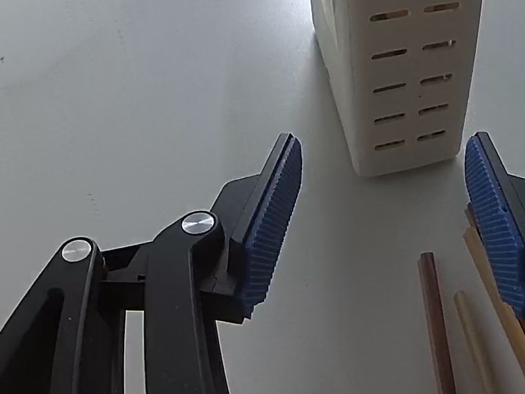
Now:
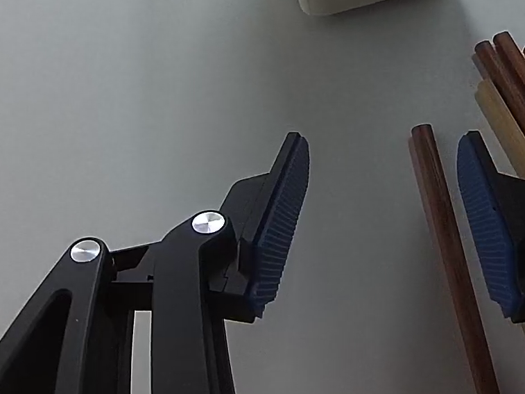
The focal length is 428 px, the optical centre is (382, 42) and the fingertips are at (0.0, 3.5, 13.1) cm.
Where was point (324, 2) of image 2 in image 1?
[370, 164]
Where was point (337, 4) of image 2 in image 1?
[380, 168]
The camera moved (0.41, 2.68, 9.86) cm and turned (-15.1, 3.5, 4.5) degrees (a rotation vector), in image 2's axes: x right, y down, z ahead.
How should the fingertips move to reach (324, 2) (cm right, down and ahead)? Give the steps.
In image 1: (370, 164)
Lens distortion: too large to triangulate
Depth by eye ~ 18.0 cm
Right of the camera = (x - centre x) * depth / focal length = (324 - 382) * 18.0 / 428 = -2.4 cm
Down from the camera = (y - centre y) * depth / focal length = (2 - 42) * 18.0 / 428 = -1.7 cm
From the fingertips = (right, down, depth) - fingertips = (-2.4, -1.7, 18.0) - (0.0, 3.5, 13.1) = (-2.4, -5.2, 4.9) cm
Between the fingers? no
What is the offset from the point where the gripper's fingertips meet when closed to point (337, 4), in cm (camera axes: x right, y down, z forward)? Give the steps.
In image 1: (380, 168)
Lens distortion: too large to triangulate
Depth by eye ~ 18.3 cm
Right of the camera = (x - centre x) * depth / focal length = (337 - 382) * 18.3 / 428 = -1.9 cm
Down from the camera = (y - centre y) * depth / focal length = (4 - 42) * 18.3 / 428 = -1.6 cm
From the fingertips = (right, down, depth) - fingertips = (-1.9, -1.6, 18.3) - (0.0, 3.5, 13.1) = (-1.9, -5.1, 5.2) cm
Between the fingers? no
